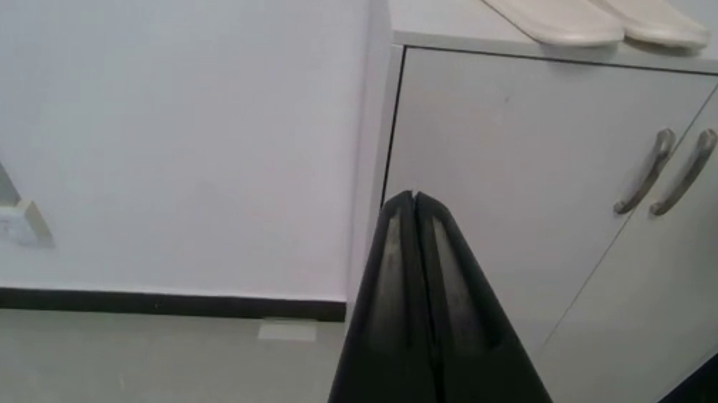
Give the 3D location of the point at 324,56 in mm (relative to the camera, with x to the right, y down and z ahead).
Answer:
(-49, -201, 657)

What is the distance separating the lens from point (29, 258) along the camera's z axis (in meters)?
0.891

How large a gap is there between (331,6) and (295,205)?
1.117ft

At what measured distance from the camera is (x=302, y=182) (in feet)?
2.592

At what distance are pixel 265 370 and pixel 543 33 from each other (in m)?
0.835

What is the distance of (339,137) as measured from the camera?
0.737 metres

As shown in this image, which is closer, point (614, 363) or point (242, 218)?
point (614, 363)

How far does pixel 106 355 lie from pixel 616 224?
94.9cm

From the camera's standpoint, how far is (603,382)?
2.316 ft

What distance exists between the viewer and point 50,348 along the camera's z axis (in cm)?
93.0

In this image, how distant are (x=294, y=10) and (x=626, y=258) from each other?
510 millimetres

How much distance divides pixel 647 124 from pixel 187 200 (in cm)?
68.9

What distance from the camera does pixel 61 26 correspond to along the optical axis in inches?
24.73

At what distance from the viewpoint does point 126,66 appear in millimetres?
662

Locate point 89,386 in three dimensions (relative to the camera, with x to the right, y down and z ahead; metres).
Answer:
(-0.523, 0.359, 0.887)

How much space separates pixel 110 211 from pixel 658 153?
0.819 metres

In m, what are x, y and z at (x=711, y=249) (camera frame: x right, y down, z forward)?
(0.396, 0.054, 0.501)

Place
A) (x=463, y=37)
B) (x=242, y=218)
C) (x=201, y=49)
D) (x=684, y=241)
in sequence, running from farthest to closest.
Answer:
(x=242, y=218)
(x=201, y=49)
(x=684, y=241)
(x=463, y=37)

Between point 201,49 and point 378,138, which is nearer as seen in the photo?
point 378,138

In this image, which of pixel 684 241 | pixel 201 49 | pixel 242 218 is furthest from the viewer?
pixel 242 218

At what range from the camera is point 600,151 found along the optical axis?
409 mm

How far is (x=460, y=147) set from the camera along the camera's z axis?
0.400 m

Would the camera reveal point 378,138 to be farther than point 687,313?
No
